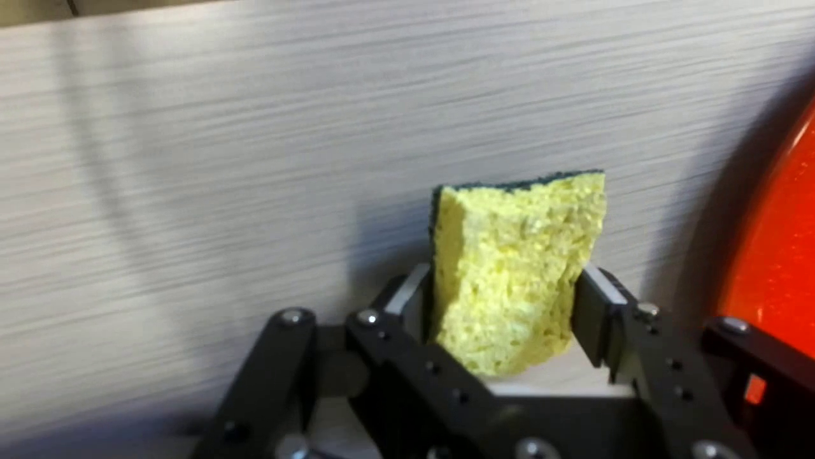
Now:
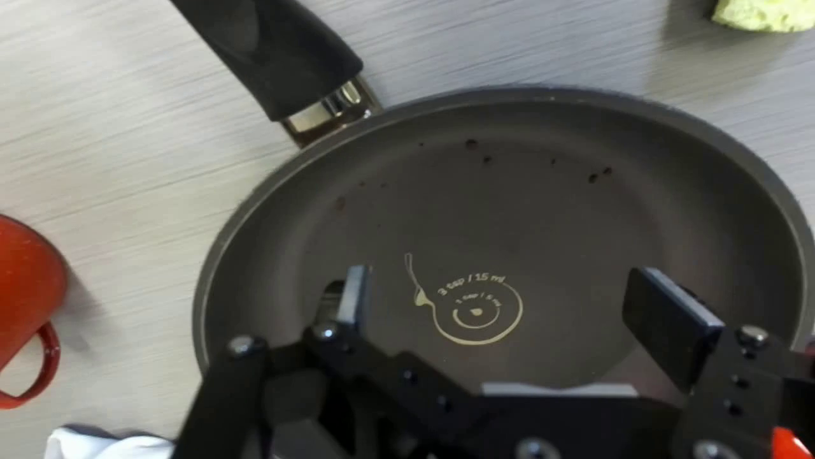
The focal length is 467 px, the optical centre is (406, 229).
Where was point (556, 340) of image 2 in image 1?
out of view
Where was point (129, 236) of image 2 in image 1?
out of view
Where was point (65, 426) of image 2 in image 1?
out of view
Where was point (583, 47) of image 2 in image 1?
hidden
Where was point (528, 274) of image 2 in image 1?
out of view
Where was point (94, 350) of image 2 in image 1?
out of view
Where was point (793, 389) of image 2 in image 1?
on the gripper
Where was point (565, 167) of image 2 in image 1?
out of view
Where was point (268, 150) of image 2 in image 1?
out of view
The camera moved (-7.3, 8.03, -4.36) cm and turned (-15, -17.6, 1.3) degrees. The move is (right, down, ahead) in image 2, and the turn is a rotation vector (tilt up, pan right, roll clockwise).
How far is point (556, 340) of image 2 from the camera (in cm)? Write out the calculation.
Match in image 1: out of view, so can't triangulate
Depth by eye ≈ 31.3 cm
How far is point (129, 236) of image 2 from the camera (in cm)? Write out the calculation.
Match in image 1: out of view, so can't triangulate
Depth by eye ≈ 27.4 cm
